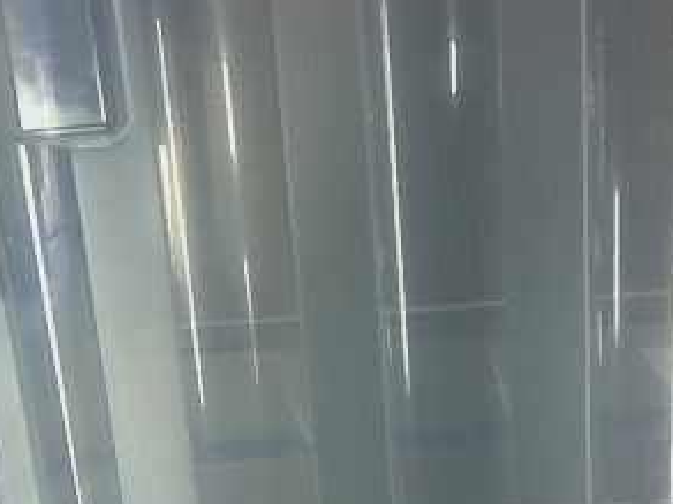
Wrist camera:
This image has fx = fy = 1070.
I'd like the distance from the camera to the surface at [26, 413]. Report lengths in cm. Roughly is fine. 31
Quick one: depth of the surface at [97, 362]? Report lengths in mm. 315
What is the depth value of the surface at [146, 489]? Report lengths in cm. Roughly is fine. 33
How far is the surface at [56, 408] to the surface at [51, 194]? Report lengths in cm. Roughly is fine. 6
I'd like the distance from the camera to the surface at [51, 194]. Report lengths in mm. 301
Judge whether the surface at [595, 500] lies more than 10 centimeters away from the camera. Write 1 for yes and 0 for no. 1
